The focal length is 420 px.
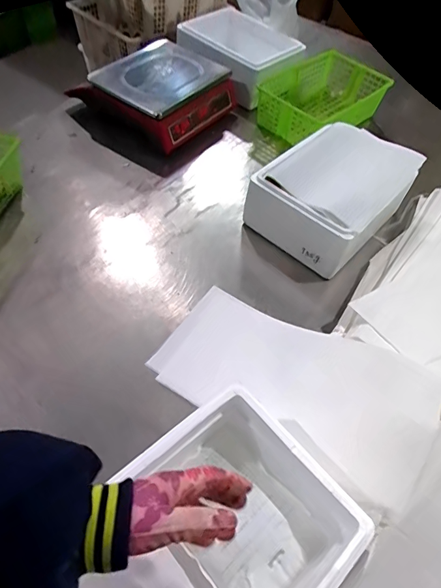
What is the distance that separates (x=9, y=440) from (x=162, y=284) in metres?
0.483

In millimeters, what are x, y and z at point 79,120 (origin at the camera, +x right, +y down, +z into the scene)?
(-378, -468, 1117)

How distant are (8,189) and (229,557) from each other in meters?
0.782

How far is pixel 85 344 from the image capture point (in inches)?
27.54

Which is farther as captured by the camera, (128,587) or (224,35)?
(224,35)

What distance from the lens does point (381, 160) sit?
0.834 meters

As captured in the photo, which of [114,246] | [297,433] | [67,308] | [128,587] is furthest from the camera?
[114,246]

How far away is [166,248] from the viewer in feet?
2.767

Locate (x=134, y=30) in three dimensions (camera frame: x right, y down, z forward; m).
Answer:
(-0.311, -0.955, 1.502)

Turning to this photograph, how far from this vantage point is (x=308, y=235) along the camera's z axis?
0.782 meters

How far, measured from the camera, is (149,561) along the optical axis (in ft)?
1.589

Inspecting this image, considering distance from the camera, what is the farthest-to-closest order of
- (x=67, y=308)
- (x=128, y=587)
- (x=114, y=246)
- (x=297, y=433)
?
1. (x=114, y=246)
2. (x=67, y=308)
3. (x=297, y=433)
4. (x=128, y=587)

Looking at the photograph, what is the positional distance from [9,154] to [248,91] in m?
0.646

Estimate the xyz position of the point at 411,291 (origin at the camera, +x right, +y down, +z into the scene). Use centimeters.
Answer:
(33.9, -0.4, 73.6)

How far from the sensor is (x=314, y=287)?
0.823 meters

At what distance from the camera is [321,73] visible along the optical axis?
3.912ft

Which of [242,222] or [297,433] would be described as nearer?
[297,433]

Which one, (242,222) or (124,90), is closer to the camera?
(242,222)

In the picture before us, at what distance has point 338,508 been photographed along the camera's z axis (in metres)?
0.503

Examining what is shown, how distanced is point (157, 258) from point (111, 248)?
0.306ft

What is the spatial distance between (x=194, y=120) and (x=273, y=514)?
35.09 inches

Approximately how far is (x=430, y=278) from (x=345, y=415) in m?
0.309

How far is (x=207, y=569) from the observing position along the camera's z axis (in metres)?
0.472
